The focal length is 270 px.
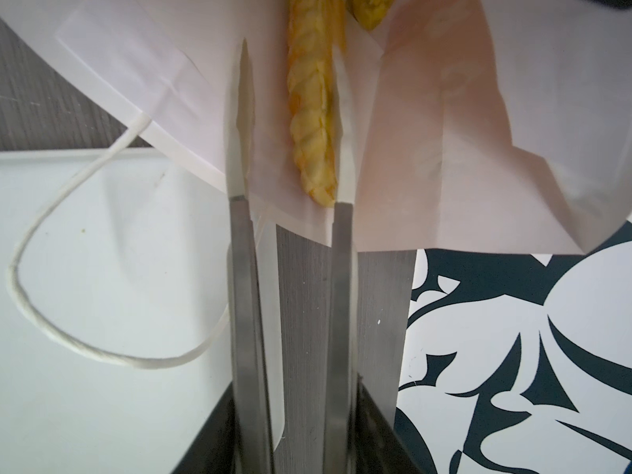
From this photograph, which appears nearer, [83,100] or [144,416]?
[83,100]

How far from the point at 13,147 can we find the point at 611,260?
576 millimetres

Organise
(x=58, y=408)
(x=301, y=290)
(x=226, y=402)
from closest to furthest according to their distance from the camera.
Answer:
1. (x=226, y=402)
2. (x=58, y=408)
3. (x=301, y=290)

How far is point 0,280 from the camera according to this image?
121 millimetres

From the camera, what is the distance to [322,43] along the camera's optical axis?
0.481ft

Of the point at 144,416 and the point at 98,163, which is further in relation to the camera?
the point at 144,416

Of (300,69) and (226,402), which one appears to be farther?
(300,69)

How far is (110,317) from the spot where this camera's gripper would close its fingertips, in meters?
0.14

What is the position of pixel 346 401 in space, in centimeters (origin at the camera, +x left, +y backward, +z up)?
(-0.8, -7.5, -4.3)

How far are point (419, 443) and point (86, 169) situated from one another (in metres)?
0.75

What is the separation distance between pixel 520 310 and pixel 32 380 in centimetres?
56.3

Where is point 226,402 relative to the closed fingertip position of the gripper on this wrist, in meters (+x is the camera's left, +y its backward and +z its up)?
(0.016, 0.024, 0.010)

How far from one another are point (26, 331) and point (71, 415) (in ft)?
0.20

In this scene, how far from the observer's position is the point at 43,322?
136 millimetres

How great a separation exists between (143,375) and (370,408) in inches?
7.19

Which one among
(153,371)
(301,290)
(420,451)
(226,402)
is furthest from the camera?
(420,451)

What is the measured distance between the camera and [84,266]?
0.14m

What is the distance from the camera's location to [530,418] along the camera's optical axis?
45.6cm

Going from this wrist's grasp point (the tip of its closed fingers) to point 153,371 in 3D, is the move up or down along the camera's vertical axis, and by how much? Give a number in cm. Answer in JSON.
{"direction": "down", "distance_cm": 4.1}

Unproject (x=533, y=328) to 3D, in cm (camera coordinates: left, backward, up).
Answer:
(-33.1, -42.9, -13.1)

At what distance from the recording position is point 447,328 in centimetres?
51.5

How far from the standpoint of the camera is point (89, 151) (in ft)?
0.44

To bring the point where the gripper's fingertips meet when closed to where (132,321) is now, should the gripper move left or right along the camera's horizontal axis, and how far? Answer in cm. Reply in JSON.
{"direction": "left", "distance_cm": 11.5}

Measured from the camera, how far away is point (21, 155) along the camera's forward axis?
0.378ft

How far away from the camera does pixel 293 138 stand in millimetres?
156

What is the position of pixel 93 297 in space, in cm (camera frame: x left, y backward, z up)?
(13.5, -15.1, -3.4)

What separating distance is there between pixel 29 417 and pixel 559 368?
0.60m
